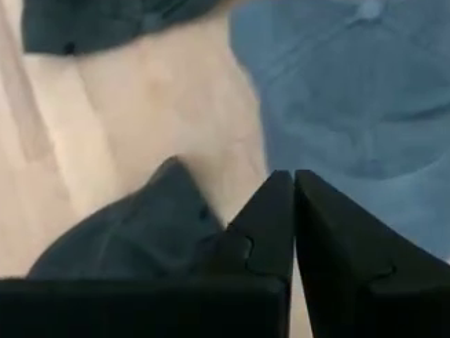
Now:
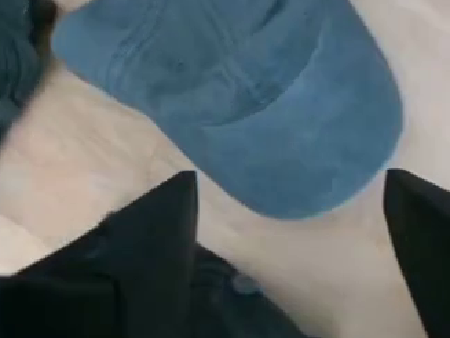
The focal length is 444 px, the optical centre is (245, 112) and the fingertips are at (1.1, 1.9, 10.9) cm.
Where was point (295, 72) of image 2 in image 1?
[405, 170]
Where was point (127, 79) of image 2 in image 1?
[278, 83]
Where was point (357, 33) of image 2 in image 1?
out of view
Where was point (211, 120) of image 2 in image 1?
[321, 160]
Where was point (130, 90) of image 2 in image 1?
[275, 93]
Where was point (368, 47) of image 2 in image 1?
out of view
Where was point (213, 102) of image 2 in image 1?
[335, 150]
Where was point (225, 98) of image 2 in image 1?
[346, 154]
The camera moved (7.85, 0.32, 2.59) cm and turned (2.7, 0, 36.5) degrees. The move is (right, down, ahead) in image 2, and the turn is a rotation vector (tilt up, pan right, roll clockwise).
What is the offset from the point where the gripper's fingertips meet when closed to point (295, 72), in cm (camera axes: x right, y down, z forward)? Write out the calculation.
In image 1: (405, 170)
Lens distortion: small
Corrected for the turn = (405, 170) rotated by (-2.7, 0, -36.5) degrees = (415, 83)
Shift in x = 415 - 295 = 120 px
Pixels from centre = 415 - 245 = 170 px
Depth = (focal length × move right - pixels from centre × move ahead) / shift = (444 × 7.85 - 170 × 2.59) / 120 = (3485.4 - 440.3) / 120 = 3045.1 / 120 = 25.4 cm
Right of the camera = (x - centre x) × depth / focal length = (295 - 245) × 25.4 / 444 = 2.9 cm
Down from the camera = (y - centre y) × depth / focal length = (72 - 112) × 25.4 / 444 = -2.3 cm
From the fingertips = (right, down, depth) - fingertips = (2.9, -2.3, 25.4) - (1.1, 1.9, 10.9) = (1.8, -4.2, 14.5) cm
Would closing now pinch that exact spot? no
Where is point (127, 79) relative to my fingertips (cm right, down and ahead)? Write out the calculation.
In image 1: (278, 83)
Lens distortion: small
Corrected for the turn = (278, 83) rotated by (-2.7, 0, -36.5) degrees = (261, 89)
Shift in x = 261 - 127 = 134 px
Pixels from centre = 261 - 245 = 16 px
Depth = (focal length × move right - pixels from centre × move ahead) / shift = (444 × 7.85 - 16 × 2.59) / 134 = (3485.4 - 41.44) / 134 = 3443.96 / 134 = 25.7 cm
Right of the camera = (x - centre x) × depth / focal length = (127 - 245) × 25.7 / 444 = -6.8 cm
Down from the camera = (y - centre y) × depth / focal length = (79 - 112) × 25.7 / 444 = -1.9 cm
From the fingertips = (right, down, depth) - fingertips = (-6.8, -1.9, 25.7) - (1.1, 1.9, 10.9) = (-7.9, -3.8, 14.8) cm
Would closing now pinch that exact spot? no
